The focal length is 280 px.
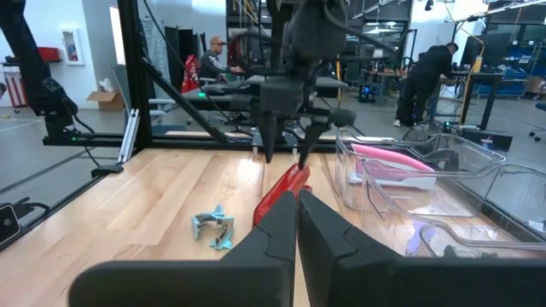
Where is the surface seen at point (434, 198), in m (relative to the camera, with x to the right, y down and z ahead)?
(0.315, 0.082, 0.530)

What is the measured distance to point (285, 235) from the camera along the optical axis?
0.07m

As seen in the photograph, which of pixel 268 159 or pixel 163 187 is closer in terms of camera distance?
pixel 268 159

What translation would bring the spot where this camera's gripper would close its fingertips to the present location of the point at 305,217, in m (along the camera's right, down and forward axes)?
(0.000, 0.000, -0.025)

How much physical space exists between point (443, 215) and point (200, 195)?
43.0 cm

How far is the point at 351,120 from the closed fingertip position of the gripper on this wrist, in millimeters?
285

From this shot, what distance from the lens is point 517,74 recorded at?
15.528 feet

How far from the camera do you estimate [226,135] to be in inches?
31.97

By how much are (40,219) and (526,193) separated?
772mm

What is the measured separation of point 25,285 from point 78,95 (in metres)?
5.80

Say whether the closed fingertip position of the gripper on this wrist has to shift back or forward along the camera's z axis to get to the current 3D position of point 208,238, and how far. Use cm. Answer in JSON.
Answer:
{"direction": "forward", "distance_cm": 28.6}

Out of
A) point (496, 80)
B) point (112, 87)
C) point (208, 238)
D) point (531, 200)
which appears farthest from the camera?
point (112, 87)

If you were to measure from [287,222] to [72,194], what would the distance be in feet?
1.87

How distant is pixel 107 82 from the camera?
5215mm

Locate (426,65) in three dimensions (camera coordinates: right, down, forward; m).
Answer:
(1.984, -1.158, 3.526)

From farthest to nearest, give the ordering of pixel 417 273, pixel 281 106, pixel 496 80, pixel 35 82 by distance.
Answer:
pixel 496 80, pixel 35 82, pixel 281 106, pixel 417 273

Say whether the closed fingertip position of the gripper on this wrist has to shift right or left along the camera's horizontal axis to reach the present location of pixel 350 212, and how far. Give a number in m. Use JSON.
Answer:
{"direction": "right", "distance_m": 0.124}

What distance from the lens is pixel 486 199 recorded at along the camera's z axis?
480mm

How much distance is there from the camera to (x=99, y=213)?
44.8 centimetres

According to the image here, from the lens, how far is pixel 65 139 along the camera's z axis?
0.77 m

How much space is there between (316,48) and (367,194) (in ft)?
0.69

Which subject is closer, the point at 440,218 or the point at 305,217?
the point at 305,217

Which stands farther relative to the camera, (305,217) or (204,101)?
(204,101)

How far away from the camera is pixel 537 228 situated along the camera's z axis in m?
0.40

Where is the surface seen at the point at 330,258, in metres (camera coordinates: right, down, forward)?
(0.014, 0.024, 0.064)

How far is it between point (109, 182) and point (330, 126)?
45.6cm

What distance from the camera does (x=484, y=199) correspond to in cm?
47.5
